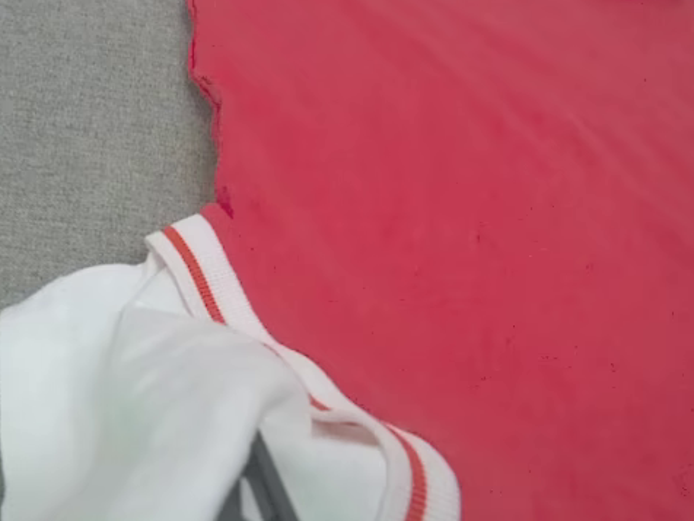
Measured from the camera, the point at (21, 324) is 163 millimetres away.
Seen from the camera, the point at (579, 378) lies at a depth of 231 millimetres.
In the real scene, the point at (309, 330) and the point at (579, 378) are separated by 89 millimetres, point to point.
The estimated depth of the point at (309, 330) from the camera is 197 millimetres.
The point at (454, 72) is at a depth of 305 millimetres.
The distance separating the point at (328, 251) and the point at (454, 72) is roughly 121 millimetres.
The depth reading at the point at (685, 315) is 265 millimetres.
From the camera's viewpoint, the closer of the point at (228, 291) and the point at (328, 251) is the point at (228, 291).
